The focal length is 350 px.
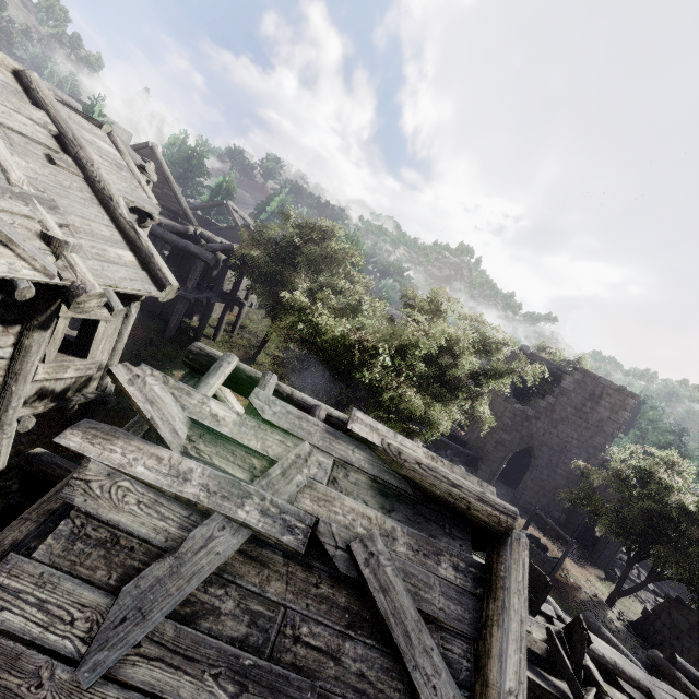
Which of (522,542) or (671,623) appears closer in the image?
(522,542)

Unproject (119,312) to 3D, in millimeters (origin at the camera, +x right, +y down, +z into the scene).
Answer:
(-4214, -671, 6406)

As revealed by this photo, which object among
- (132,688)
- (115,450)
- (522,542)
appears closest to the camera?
(132,688)

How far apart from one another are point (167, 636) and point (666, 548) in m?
18.6

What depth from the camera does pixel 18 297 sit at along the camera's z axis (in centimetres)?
491

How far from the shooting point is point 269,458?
3.98m

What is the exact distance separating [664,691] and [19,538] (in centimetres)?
1335

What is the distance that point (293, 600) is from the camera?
124 inches

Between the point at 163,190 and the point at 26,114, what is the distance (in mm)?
14259

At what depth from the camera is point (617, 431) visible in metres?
21.4

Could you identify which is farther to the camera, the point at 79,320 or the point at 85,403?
the point at 79,320

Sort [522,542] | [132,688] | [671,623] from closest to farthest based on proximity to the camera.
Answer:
[132,688] → [522,542] → [671,623]

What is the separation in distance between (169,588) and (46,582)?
847 mm

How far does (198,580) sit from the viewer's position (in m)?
2.90

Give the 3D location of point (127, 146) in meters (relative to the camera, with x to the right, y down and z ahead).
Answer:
(-7.18, -6.55, 11.30)

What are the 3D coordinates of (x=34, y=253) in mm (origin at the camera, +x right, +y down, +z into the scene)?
(-4719, -1431, 5234)

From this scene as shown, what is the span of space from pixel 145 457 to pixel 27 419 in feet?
16.8

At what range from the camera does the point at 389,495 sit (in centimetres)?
432

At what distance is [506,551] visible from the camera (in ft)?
13.5

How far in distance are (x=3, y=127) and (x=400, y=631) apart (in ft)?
33.7

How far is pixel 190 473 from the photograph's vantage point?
3465mm

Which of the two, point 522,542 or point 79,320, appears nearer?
point 522,542

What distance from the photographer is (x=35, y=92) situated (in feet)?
25.9
